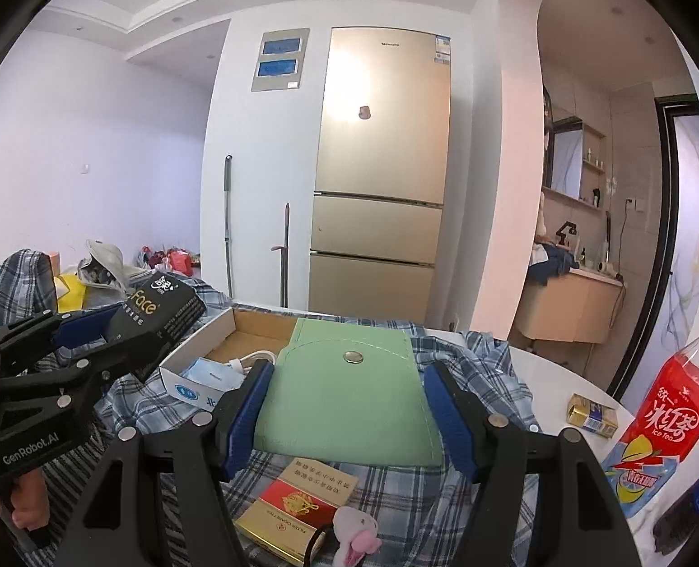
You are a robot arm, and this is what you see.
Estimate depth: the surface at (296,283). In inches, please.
68.6 inches
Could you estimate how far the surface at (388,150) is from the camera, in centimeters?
100.0 centimeters
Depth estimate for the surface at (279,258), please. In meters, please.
1.710 meters
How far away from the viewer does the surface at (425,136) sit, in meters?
0.965 meters
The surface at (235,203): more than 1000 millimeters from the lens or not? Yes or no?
Yes
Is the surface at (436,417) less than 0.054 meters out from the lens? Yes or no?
No
